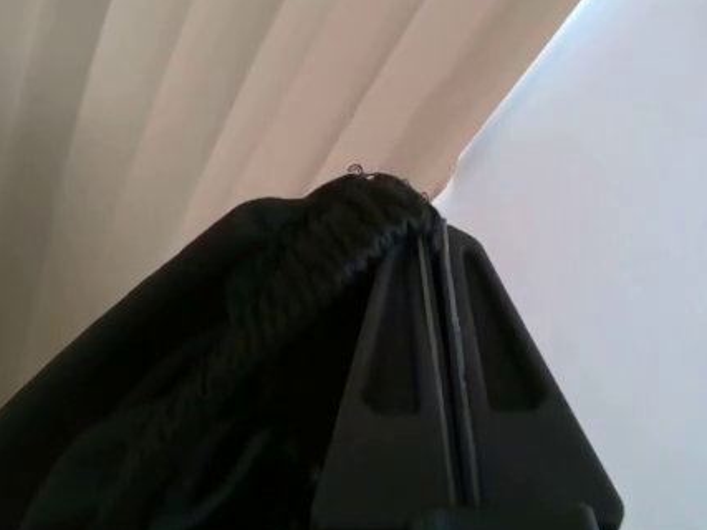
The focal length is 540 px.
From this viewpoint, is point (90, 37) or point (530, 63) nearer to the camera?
point (90, 37)

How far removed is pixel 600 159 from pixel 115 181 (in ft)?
2.50

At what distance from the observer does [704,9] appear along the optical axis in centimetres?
73.2

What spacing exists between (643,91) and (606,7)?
17.5cm

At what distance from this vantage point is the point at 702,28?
2.393ft

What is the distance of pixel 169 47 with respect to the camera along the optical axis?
0.75 metres

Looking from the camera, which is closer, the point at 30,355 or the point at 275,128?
the point at 275,128

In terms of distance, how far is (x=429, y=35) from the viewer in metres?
0.84

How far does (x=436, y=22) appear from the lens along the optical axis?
2.702 ft

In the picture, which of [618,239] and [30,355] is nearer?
[618,239]

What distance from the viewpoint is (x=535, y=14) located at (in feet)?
2.86

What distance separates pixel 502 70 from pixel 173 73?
539mm

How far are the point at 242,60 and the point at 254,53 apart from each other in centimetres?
1.9

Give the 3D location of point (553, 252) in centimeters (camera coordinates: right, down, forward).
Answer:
(32.5, -2.0, 85.0)

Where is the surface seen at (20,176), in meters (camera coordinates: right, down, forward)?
(-0.490, -0.131, 0.828)

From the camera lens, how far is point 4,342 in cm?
105.9

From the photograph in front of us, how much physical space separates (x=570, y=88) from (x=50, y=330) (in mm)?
1051

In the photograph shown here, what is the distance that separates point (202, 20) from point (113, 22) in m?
0.11

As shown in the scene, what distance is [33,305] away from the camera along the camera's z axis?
1.01m

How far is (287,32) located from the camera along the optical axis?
2.550ft

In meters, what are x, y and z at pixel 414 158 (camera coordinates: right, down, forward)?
(0.116, -0.199, 1.003)
